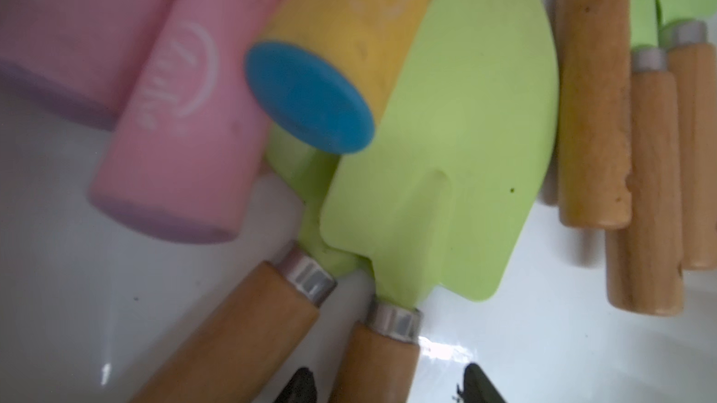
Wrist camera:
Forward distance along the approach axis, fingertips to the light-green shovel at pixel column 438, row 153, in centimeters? Around 2.1 cm.
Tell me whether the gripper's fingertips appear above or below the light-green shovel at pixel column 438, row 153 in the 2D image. Below.
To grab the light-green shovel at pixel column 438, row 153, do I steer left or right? Right.
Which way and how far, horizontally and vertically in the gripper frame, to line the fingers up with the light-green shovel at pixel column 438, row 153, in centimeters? Right: 1.4 cm, then up: 6.1 cm.
